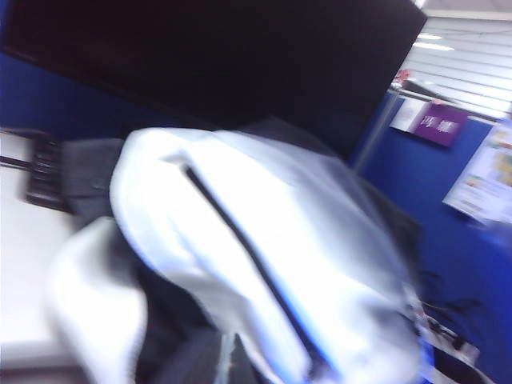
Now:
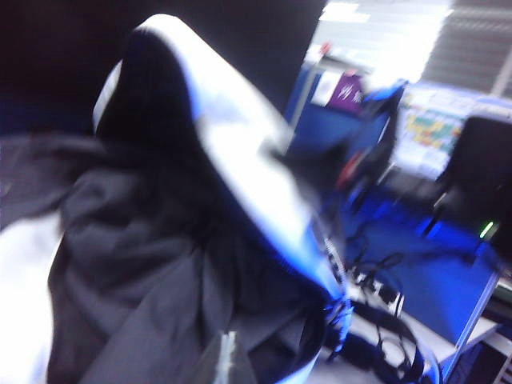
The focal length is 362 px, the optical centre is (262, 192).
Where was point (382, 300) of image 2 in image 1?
[453, 347]
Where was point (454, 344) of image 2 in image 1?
out of view
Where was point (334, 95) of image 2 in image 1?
[417, 121]
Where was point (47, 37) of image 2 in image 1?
[157, 43]
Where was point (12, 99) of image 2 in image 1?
[119, 97]
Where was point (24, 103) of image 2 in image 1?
[128, 102]
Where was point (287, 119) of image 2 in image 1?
[363, 141]
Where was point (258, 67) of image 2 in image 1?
[345, 86]
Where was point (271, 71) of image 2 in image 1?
[357, 91]
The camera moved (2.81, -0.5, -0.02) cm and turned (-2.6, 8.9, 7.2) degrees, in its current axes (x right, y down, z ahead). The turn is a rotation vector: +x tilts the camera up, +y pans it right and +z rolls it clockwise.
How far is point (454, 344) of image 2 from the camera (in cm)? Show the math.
Match in image 1: out of view, so can't triangulate
Depth ≈ 68.8 cm
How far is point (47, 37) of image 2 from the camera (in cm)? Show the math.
Match in image 1: (157, 43)
Lens distortion: small
Corrected for the turn = (157, 43) rotated by (2.6, -8.9, -7.2) degrees = (69, 32)
Parallax in x = 69 − 47 = 22 px
Pixels from centre = 69 − 262 = -193 px
Depth = (focal length × move right − pixels from centre × move ahead) ÷ parallax = (362 × 2.81 − (-193) × (-0.02)) ÷ 22 = (1017.22 − 3.86) ÷ 22 = 1013.36 ÷ 22 = 46.1 cm
